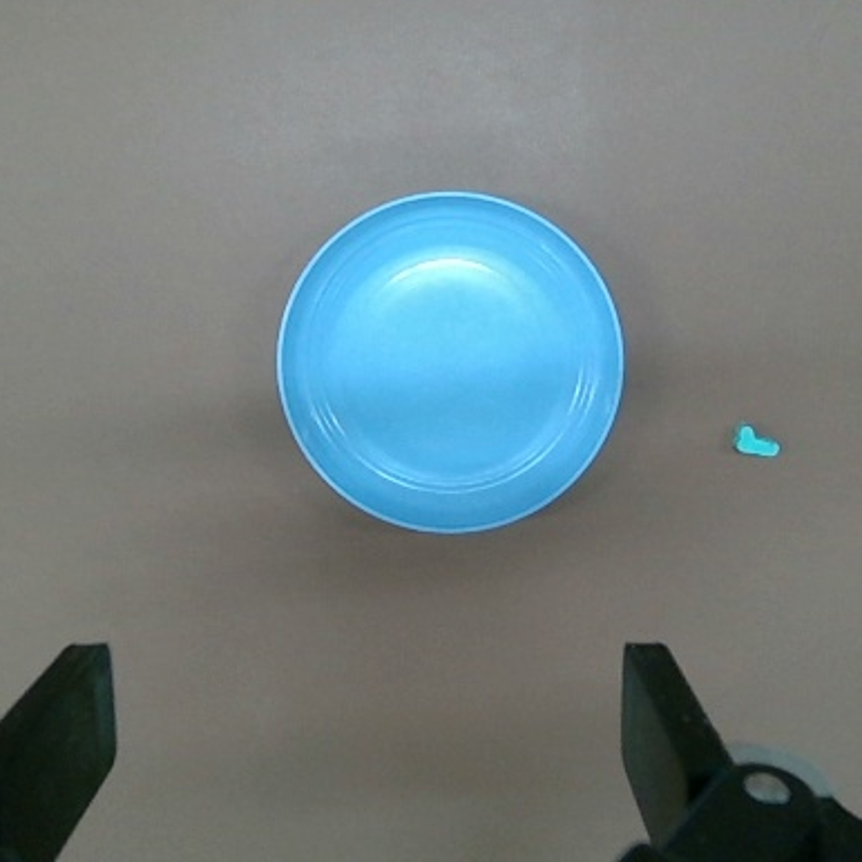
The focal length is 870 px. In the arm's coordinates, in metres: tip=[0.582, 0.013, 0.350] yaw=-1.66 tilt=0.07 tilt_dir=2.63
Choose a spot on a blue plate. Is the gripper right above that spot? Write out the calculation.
Blue plate: pixel (449, 336)
Going straight down, the gripper lands at: (424, 350)
Error right in the picture ≈ 0.014 m
Error up in the picture ≈ 0.008 m
Picture right, in the arm's axes = (cos(yaw), sin(yaw)) = (cos(-1.66), sin(-1.66)) = (-0.089, -0.996)
Picture up, in the arm's axes = (-sin(yaw), cos(yaw)) = (0.996, -0.089)
Move = error right × picture right + error up × picture up = 0.014 × (-0.089, -0.996) + 0.008 × (0.996, -0.089) = (0.007, -0.015) m
Goal = tip + move = (0.582, 0.013) + (0.007, -0.015) = (0.589, -0.002) m
Distance to move = √(0.007² + (-0.015)²) = 0.017 m
Lined up (within 0.02 m)? 0.017 < 0.02, so yes
